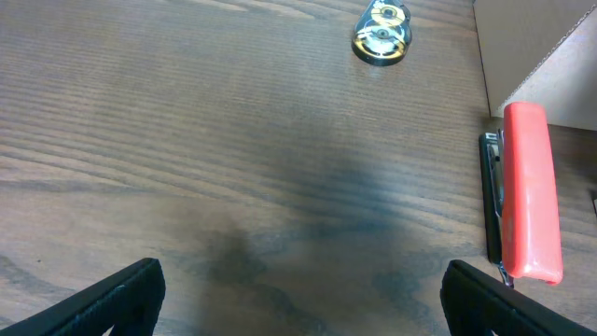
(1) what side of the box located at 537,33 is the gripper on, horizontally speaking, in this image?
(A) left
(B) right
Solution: A
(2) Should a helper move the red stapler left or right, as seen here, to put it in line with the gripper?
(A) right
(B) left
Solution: B
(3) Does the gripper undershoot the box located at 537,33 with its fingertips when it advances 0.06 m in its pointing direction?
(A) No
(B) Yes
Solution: B
